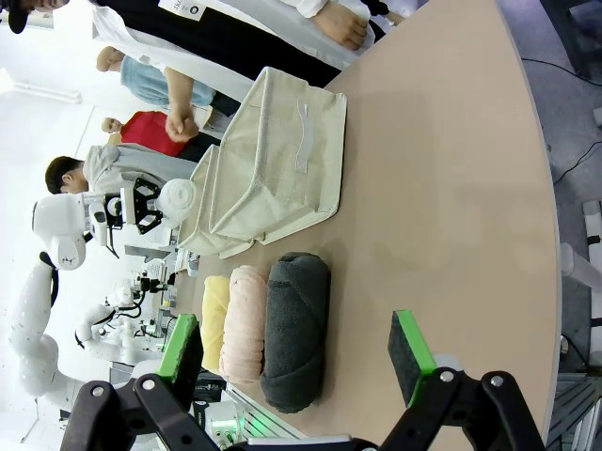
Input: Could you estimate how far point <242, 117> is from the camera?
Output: That's 638 mm.
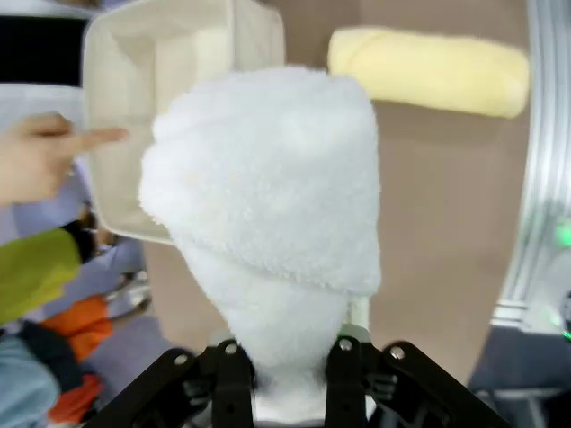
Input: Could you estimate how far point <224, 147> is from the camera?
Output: That's 77 mm.
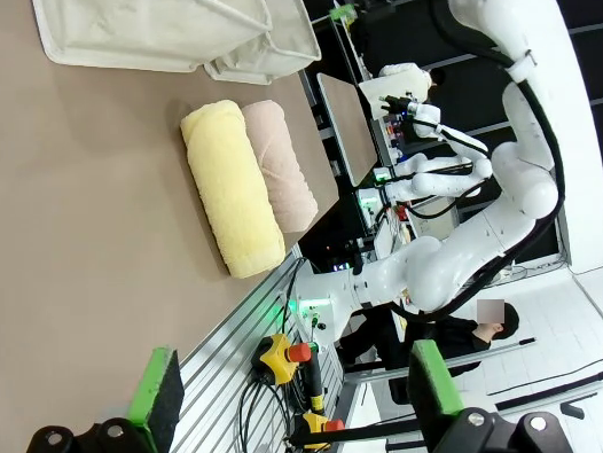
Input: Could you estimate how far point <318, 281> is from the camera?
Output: That's 1051 mm.
